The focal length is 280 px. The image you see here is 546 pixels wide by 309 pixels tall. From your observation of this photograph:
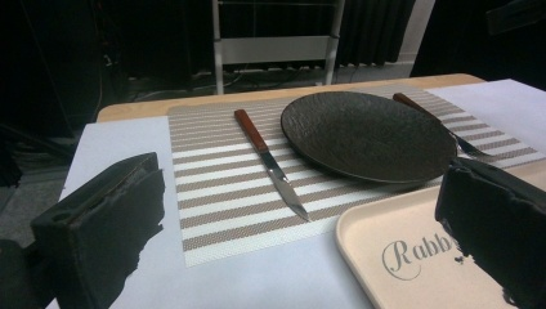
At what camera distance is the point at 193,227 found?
237 millimetres

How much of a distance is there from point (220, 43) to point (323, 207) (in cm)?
156.9

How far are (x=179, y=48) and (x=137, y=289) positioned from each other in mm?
1593

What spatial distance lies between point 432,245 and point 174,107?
37.9cm

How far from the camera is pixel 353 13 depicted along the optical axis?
2.263 metres

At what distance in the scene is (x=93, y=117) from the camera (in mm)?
1290

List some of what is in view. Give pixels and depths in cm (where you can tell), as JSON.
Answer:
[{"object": "knife", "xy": [271, 165], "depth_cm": 30.4}, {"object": "fork", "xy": [412, 103]}, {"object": "plate", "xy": [367, 135], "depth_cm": 35.8}]

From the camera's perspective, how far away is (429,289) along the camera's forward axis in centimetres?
20.0

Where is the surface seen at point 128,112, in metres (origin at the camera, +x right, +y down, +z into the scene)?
(-0.222, -0.064, 0.429)

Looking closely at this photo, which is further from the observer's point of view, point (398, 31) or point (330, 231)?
point (398, 31)

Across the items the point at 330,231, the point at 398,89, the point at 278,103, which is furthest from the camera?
the point at 398,89

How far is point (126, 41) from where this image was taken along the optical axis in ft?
5.616

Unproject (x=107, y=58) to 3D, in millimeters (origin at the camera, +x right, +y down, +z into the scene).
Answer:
(-983, -573, 1655)

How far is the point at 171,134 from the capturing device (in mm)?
352

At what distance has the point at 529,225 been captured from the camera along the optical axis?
59 millimetres

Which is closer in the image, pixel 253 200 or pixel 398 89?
pixel 253 200

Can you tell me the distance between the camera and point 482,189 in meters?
0.070

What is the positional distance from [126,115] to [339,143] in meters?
0.316
